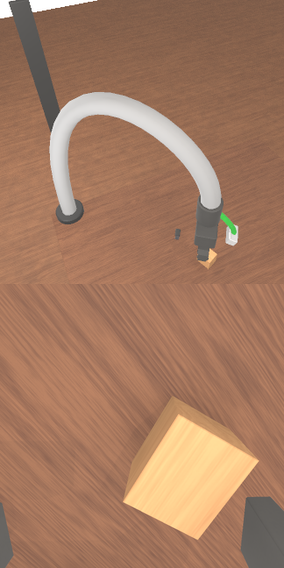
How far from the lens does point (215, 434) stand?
0.089 meters

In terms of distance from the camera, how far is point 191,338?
115 mm

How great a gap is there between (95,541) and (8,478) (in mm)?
62

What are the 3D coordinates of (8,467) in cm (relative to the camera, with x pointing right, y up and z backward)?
(-7.3, -2.3, -14.0)

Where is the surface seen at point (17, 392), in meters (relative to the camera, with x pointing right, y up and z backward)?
(-0.062, 0.017, -0.127)

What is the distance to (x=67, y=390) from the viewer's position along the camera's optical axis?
4.94 inches

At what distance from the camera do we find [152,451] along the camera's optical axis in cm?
9.4

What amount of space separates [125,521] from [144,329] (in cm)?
10.5

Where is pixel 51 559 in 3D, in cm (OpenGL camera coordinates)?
(-5.6, -8.2, -15.7)

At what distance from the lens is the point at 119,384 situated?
123mm

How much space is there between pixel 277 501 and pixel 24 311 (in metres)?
0.162

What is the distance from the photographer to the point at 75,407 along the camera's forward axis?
12.8cm

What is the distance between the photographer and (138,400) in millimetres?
125

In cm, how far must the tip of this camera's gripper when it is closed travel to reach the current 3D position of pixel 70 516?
6.8

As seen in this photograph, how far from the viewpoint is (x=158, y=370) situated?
0.120 meters

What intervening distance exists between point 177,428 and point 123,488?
6.6cm

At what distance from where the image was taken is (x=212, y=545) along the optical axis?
0.483 ft

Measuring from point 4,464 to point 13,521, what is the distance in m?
0.036

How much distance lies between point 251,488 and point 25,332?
0.459 feet
